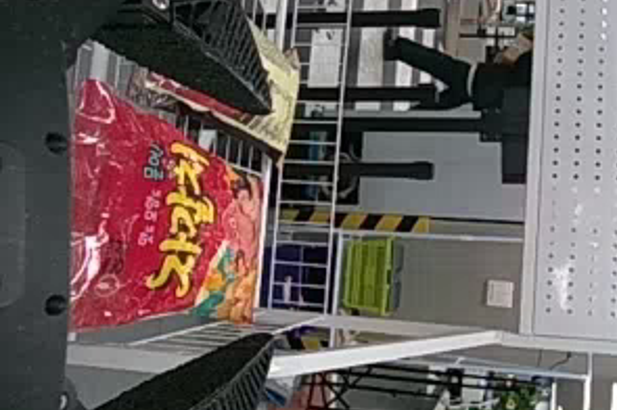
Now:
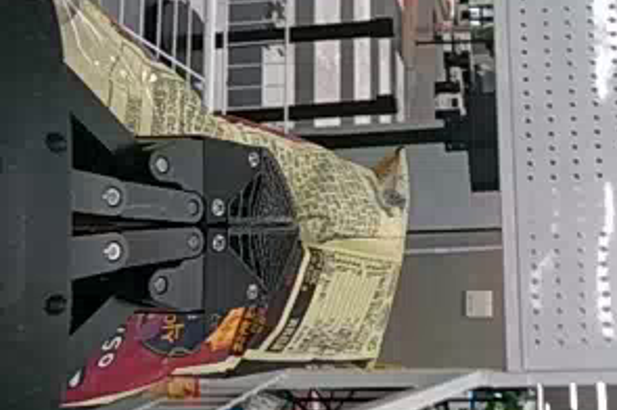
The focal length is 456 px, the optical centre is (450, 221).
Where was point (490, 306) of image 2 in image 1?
[510, 297]
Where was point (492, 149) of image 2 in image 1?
[523, 138]
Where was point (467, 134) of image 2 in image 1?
[502, 126]
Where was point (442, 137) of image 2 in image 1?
[478, 127]
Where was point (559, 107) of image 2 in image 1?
[588, 102]
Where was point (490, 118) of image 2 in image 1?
[524, 109]
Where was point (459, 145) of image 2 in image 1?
[493, 136]
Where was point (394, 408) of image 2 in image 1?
[417, 347]
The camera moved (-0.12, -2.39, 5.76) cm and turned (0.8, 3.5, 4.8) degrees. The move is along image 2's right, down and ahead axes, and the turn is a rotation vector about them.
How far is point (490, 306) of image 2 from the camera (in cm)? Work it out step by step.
In image 1: (510, 297)
Lens distortion: small
Without the rotation = (510, 297) rotated by (-0.8, -3.5, -4.8) degrees = (488, 299)
Disparity in y = 299 - 306 = -7 px, too small to triangulate
Depth by eye: about 214.4 cm
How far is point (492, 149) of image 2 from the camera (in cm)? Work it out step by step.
In image 1: (523, 138)
Lens distortion: small
Without the rotation = (523, 138) rotated by (-0.8, -3.5, -4.8) degrees = (488, 141)
Disparity in y = 141 - 149 = -8 px, too small to triangulate
Depth by eye: about 147.3 cm
